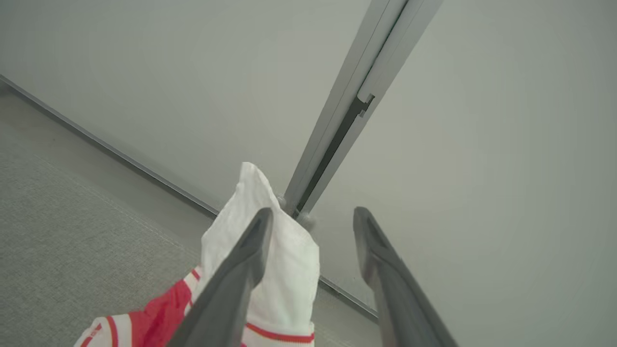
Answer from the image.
Find the real distance, not the image one, between pixel (289,202) and pixel (505,42). Round it. roughly 42 cm
Is pixel (289,202) located more distant from the camera compared to pixel (484,236)? (yes/no) yes
I'm trying to tell which is farther from the camera, pixel (518,140) or pixel (505,42). pixel (518,140)
Which one is more in the foreground, pixel (487,49) or pixel (462,331)? pixel (487,49)
Distance from pixel (487,49) to pixel (484,236)? Round it. roughly 28 cm
